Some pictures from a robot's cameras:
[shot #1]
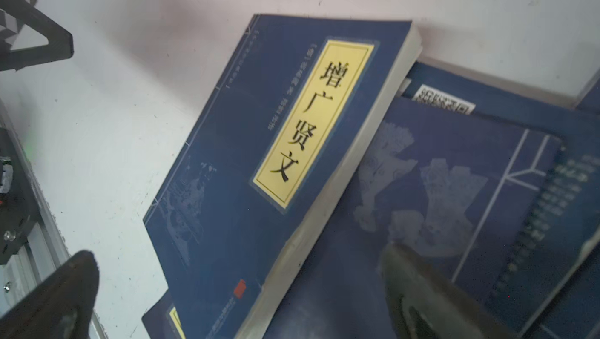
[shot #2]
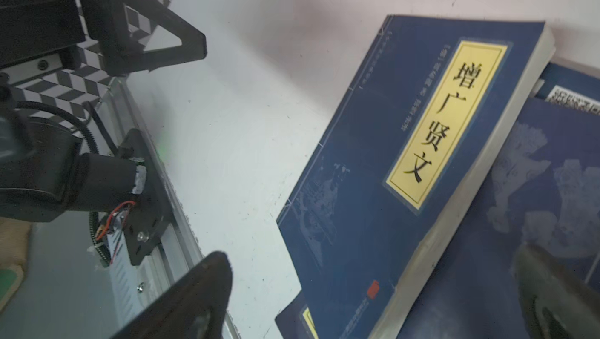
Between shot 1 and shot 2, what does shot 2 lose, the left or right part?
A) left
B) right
B

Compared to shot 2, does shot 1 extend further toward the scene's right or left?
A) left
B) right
B

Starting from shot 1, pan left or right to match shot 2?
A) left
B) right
A

